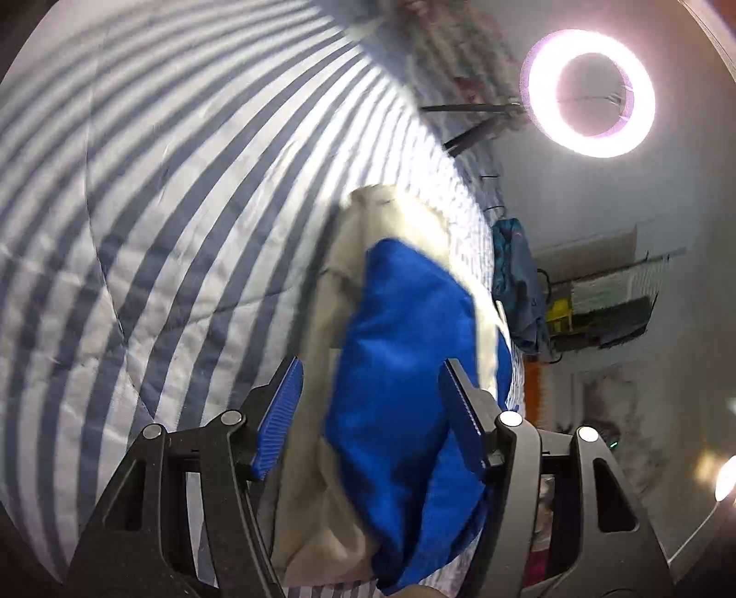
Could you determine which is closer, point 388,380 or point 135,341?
point 135,341

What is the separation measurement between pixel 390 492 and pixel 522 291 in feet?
1.672

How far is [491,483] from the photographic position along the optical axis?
61 mm

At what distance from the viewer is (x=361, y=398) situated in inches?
5.06

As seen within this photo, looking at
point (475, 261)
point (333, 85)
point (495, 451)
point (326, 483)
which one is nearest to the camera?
point (495, 451)

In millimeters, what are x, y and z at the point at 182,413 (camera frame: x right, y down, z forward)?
(-81, 53, 95)

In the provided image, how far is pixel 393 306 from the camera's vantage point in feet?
0.500

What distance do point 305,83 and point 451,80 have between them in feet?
2.865

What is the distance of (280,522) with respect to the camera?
0.105m

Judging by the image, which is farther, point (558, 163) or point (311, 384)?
point (558, 163)

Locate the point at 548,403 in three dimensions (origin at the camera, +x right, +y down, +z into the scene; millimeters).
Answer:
(1451, 900, 1801)

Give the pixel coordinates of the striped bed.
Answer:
(183, 229)

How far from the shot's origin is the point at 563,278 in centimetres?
241.5

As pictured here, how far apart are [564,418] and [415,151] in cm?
391.1

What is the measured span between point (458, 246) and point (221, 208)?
1.120 feet

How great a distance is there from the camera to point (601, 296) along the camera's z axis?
72.54 inches

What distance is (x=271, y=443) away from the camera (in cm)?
7.5

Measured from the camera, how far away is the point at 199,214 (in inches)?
4.68
